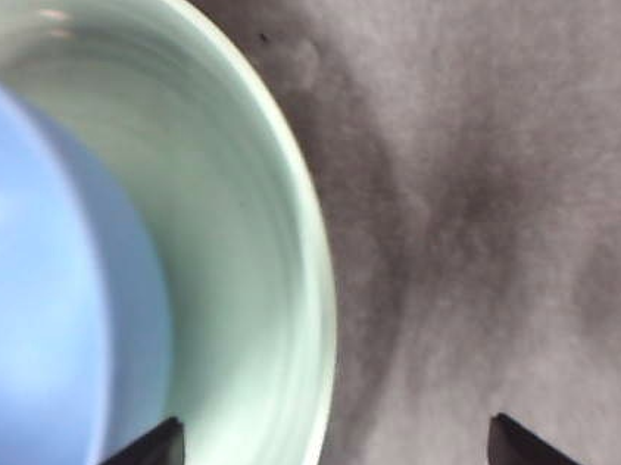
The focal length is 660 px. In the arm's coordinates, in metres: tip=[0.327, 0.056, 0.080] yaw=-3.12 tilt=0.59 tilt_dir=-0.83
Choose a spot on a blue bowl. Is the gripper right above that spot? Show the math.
Blue bowl: at (13, 325)
Spot straight below the gripper: (418, 405)
Error right in the picture: about -0.133 m
Error up in the picture: about 0.018 m
Picture right, in the arm's axes = (cos(yaw), sin(yaw)) = (cos(-3.12), sin(-3.12)) = (-1.000, -0.022)
Picture up, in the arm's axes = (-sin(yaw), cos(yaw)) = (0.022, -1.000)
Move = error right * picture right + error up * picture up = -0.133 * (-1.000, -0.022) + 0.018 * (0.022, -1.000) = (0.133, -0.015) m
Goal = tip + move = (0.327, 0.056) + (0.133, -0.015) = (0.460, 0.041) m
Length of the move = sqrt(0.133^2 + (-0.015)^2) = 0.134 m
Lined up (within 0.02 m)? 0.134 >= 0.02, so no
